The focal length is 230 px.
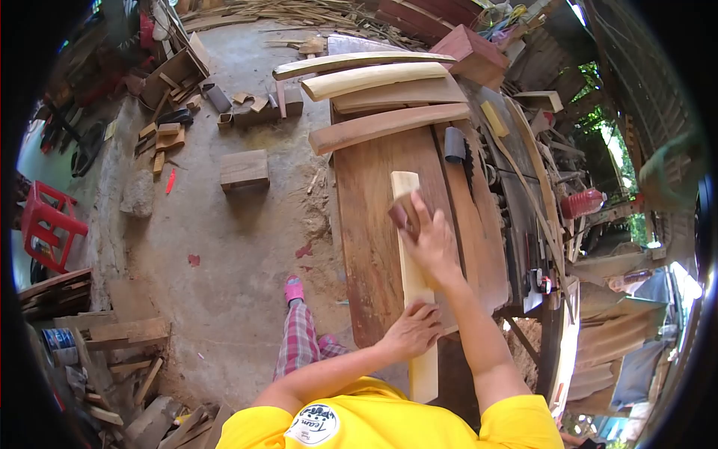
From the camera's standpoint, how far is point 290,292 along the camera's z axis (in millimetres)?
1146

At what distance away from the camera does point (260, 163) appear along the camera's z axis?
1.129 metres

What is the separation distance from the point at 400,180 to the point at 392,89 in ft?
0.947

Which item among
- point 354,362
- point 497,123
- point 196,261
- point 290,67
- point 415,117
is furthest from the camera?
point 196,261

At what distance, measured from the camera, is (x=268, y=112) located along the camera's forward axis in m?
1.260

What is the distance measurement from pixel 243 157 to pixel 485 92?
137.8 cm

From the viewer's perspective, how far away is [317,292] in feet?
4.079

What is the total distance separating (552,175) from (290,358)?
71.11 inches

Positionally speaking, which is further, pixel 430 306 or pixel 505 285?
pixel 505 285

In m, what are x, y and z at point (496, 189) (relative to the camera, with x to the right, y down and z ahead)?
(0.538, -0.166, 0.805)

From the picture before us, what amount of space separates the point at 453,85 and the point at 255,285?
4.360 ft

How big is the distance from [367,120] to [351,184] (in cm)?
17.1

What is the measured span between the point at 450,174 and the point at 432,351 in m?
0.457

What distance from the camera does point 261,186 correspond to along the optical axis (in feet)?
4.048

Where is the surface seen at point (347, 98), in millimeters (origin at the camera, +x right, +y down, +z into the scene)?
(-39, -317, 489)

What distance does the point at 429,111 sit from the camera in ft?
1.919

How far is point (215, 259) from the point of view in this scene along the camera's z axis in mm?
1094

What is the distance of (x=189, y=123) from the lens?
1.146 meters

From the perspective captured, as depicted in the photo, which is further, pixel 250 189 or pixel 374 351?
pixel 250 189

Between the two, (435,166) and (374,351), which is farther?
(435,166)

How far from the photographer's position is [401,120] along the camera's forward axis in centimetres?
54.0

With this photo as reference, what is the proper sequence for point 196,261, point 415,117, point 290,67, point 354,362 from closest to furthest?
point 354,362
point 290,67
point 415,117
point 196,261

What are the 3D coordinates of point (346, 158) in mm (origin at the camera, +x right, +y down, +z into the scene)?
(-37, -157, 488)
